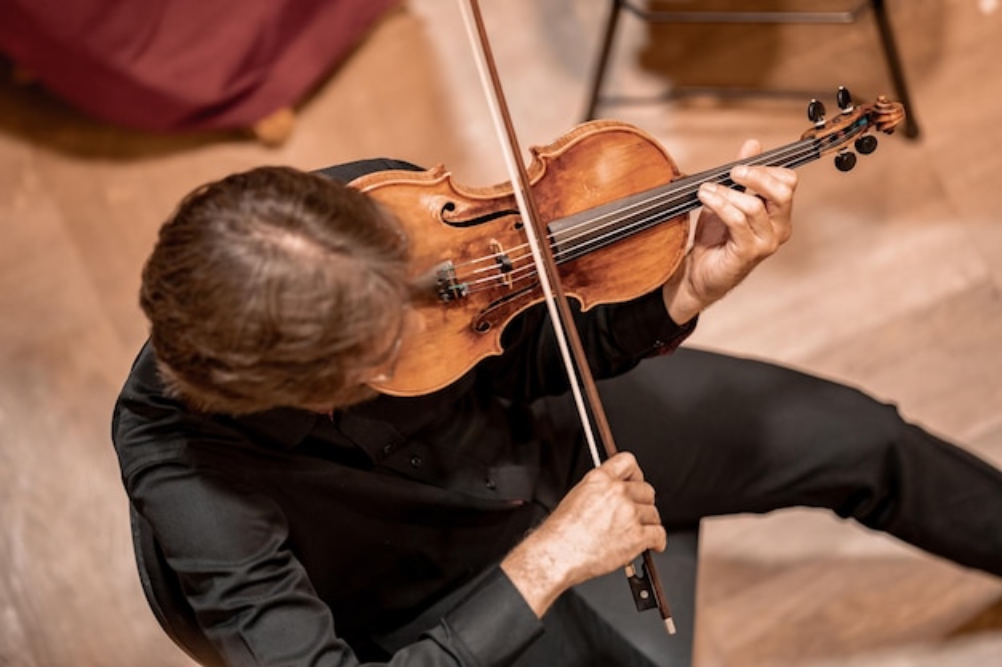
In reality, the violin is 0.17 m wide.
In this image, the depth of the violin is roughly 1.86 m.
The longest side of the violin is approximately 0.54 m.
